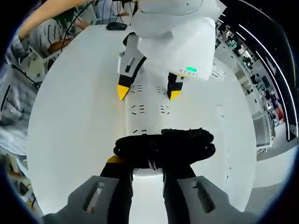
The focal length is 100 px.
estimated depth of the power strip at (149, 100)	18.7 centimetres
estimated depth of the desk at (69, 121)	15.2 centimetres
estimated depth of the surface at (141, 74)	21.0 centimetres
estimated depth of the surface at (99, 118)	17.6 centimetres
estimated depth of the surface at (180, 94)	25.7 centimetres
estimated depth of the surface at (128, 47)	10.2 centimetres
